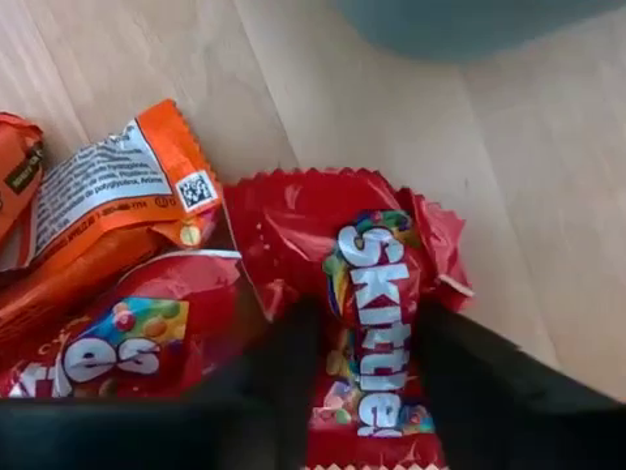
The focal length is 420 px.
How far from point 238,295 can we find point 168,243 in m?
0.019

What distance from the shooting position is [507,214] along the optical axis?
0.107 metres

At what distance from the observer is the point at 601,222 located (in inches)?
4.20

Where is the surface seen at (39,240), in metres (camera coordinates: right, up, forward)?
(-0.057, -0.001, 0.091)

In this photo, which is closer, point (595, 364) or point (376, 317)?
point (376, 317)

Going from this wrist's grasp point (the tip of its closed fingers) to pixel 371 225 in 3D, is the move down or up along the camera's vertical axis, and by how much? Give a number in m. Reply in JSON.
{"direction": "up", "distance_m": 0.022}

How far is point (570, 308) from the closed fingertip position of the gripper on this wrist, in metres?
0.054

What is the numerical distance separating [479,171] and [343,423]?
7.0cm

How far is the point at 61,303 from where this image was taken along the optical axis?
0.090 meters

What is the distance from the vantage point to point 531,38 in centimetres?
10.1

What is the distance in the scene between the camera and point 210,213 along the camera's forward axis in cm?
9.4

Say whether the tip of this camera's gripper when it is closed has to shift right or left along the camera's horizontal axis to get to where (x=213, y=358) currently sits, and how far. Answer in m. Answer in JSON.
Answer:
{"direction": "left", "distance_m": 0.036}

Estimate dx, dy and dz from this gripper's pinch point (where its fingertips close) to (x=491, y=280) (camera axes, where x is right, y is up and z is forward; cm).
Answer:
(3.2, 0.8, 0.1)

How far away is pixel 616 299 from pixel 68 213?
136 mm

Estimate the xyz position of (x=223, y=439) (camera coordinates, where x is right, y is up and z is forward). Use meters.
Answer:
(-0.008, -0.018, 0.037)

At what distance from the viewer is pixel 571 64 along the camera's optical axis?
0.334 ft

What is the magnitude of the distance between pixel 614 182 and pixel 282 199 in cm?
8.5

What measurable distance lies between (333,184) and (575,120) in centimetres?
6.5

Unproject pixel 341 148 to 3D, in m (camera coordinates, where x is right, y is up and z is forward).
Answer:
(0.007, 0.022, 0.106)

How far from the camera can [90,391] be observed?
0.281ft

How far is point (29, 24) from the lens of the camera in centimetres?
10.4

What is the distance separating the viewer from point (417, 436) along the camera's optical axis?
9.7 cm

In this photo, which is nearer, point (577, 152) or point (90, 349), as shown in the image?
point (90, 349)
